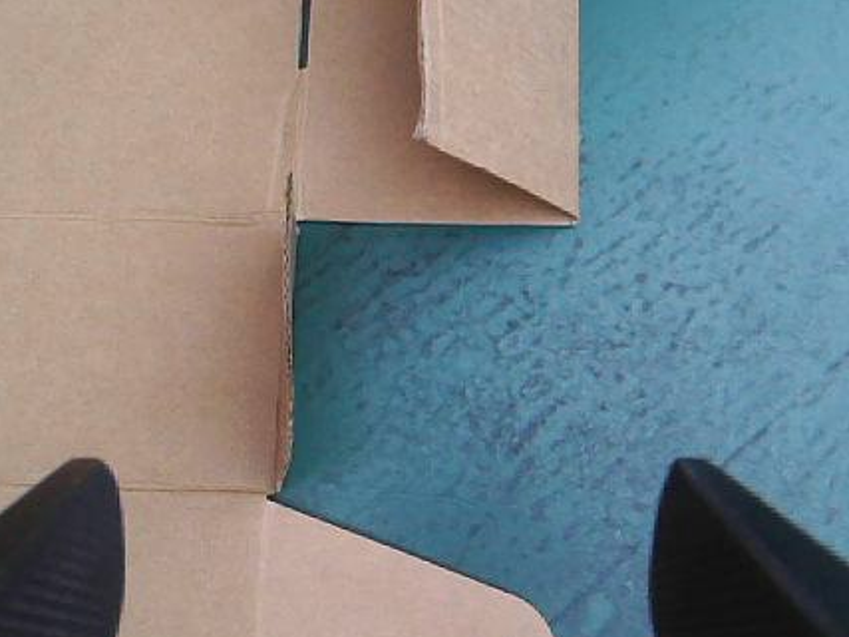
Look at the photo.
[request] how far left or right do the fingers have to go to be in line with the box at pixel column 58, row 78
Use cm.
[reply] Left 12.3cm
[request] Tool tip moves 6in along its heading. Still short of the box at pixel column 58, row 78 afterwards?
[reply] Yes
